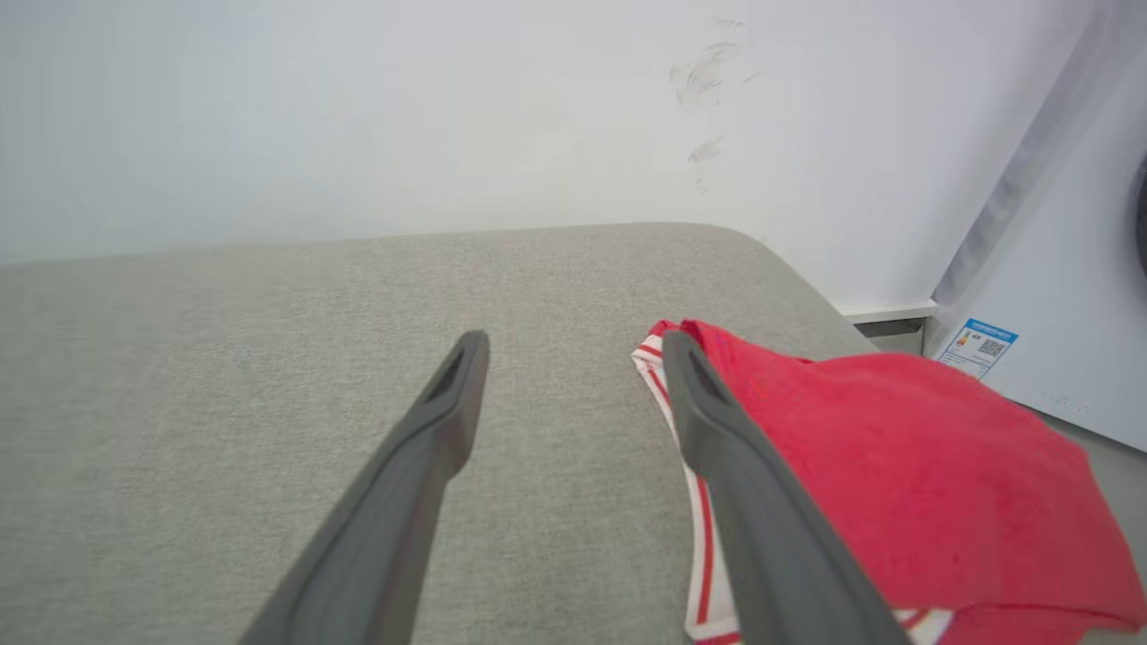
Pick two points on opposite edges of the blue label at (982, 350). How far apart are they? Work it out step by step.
Actual span ~ 9.3 cm
Edges: (958, 332), (996, 361)
Span in pixels = sqrt((996 - 958)**2 + (361 - 332)**2) = 48 px
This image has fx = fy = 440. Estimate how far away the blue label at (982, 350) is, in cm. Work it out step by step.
Distance = focal length * actual span / span in pixels = 440 * 9.3 / 48 = 85.3 cm
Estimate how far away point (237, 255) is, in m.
0.364
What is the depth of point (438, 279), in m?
0.331
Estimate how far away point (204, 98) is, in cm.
44.8
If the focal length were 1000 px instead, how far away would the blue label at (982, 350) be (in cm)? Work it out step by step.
Distance = focal length * actual span / span in pixels = 1000 * 9.3 / 48 = 193.8 cm
